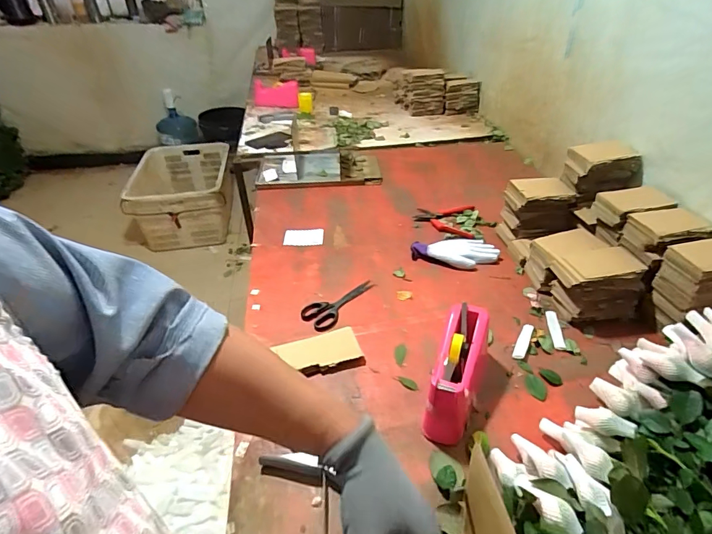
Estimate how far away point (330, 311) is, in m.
0.888
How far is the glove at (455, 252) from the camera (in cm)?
101.5
